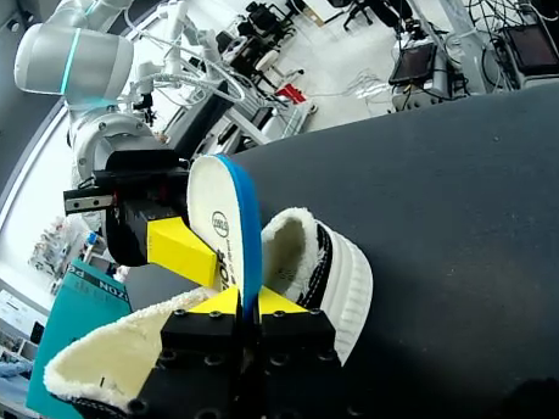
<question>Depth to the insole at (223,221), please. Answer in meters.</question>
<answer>0.112</answer>
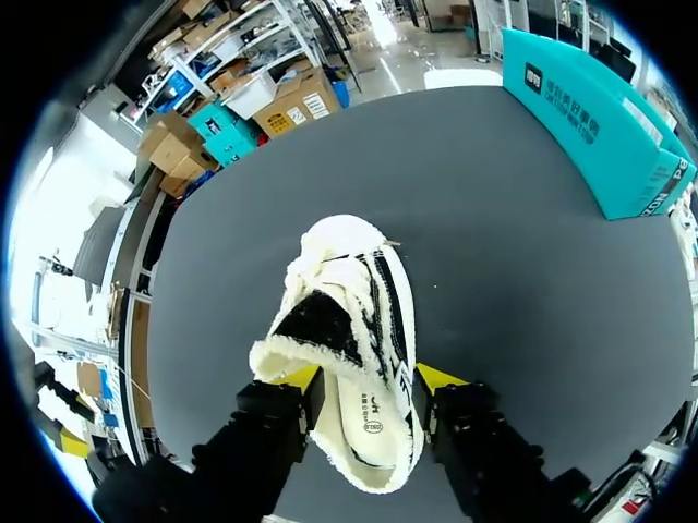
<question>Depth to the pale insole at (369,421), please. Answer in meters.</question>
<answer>0.172</answer>
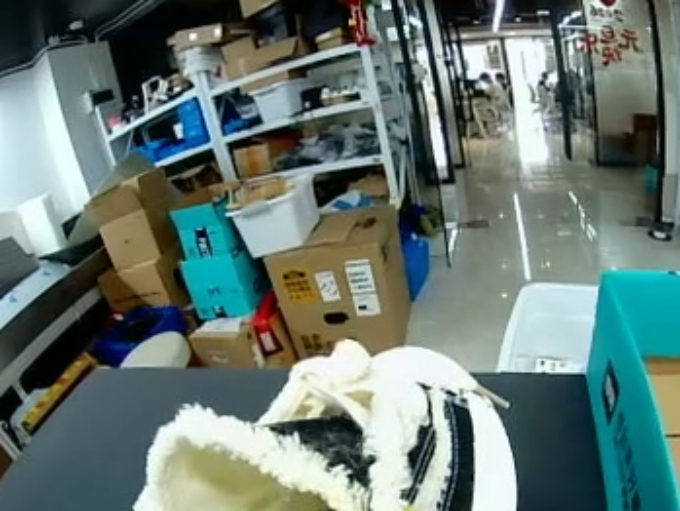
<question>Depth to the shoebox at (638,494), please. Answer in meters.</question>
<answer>0.191</answer>
